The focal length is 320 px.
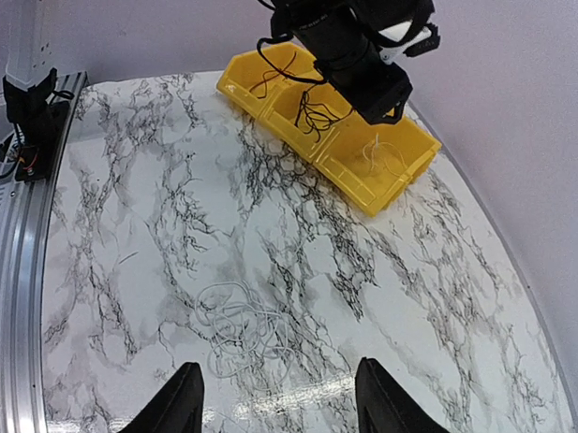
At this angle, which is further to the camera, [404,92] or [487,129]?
[487,129]

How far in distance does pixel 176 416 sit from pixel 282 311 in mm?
303

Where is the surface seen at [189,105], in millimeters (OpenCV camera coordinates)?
(-180, -203, 546)

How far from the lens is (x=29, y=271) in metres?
0.322

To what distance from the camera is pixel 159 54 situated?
61.3 cm

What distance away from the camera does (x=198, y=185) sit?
446mm

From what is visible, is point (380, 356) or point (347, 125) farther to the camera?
point (347, 125)

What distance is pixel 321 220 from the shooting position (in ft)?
1.469

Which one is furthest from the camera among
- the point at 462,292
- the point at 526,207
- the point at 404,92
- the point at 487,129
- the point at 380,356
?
the point at 487,129

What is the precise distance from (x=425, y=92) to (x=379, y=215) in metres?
0.387

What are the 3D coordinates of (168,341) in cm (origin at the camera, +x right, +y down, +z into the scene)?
(-13.1, 13.8, 31.8)

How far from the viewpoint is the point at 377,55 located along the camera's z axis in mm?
293

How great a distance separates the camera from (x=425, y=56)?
0.633 m

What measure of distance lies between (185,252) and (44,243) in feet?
0.670

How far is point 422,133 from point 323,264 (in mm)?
272

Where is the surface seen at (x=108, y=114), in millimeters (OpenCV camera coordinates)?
(-328, -186, 505)

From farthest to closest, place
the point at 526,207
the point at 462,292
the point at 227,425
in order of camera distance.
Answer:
1. the point at 526,207
2. the point at 462,292
3. the point at 227,425

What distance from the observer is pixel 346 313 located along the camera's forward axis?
37.5 cm

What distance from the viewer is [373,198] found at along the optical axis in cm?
43.2

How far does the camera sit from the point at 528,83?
0.408 meters

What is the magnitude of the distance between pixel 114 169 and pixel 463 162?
0.645m

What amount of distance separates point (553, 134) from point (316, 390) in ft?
1.680

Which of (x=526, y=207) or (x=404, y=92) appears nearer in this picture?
(x=404, y=92)
